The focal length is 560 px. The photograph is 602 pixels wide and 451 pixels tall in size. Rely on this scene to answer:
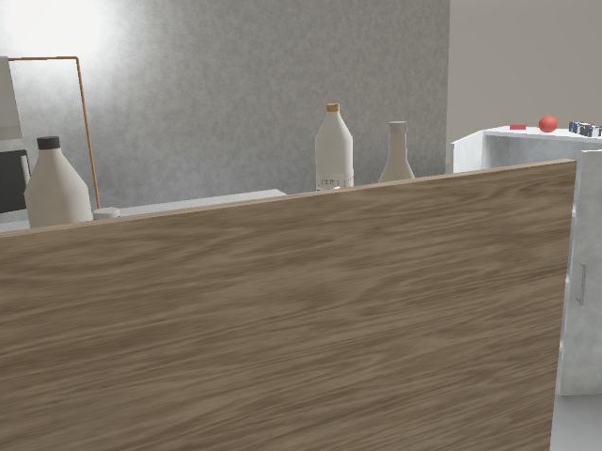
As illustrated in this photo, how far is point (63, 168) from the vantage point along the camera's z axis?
825mm

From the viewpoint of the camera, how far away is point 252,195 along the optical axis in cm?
181.3

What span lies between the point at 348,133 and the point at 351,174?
9.4cm

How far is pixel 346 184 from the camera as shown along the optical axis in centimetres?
130.5

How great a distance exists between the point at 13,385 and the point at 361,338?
0.383 m

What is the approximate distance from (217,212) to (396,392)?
0.351 meters

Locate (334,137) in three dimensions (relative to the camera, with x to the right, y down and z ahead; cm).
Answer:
(7.6, -20.0, 127.0)

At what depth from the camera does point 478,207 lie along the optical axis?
715 mm

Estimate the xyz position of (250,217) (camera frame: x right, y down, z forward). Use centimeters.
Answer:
(-5.3, -0.9, 59.7)

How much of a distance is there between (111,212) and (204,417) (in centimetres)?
69.6

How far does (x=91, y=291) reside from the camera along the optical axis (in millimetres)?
551

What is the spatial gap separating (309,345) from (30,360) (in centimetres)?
29.8

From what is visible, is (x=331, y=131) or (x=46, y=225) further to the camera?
(x=331, y=131)

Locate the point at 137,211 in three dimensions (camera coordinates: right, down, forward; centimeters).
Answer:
(-48.4, -4.1, 166.7)

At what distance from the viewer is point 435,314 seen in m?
0.730

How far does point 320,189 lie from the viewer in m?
1.251

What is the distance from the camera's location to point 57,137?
2.709 ft

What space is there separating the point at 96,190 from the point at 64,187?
544mm

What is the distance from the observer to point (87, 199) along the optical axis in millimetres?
851
